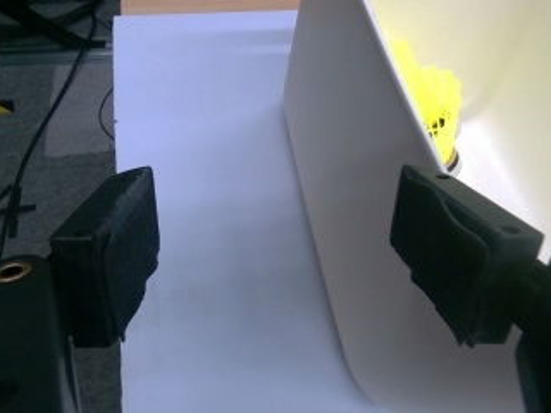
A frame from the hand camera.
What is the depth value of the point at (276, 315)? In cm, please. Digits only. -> 22.7
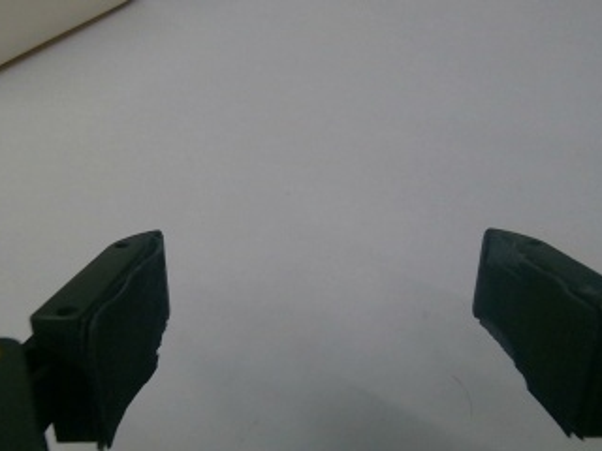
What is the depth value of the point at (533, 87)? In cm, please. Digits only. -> 23.8
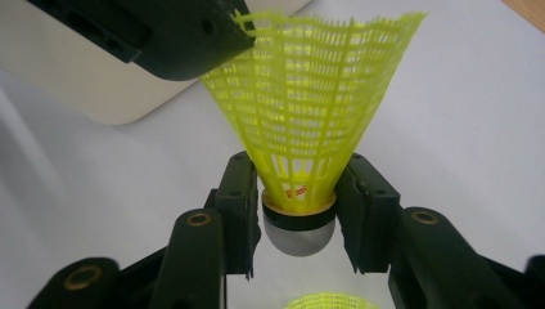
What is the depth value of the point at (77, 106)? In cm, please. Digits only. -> 18.3
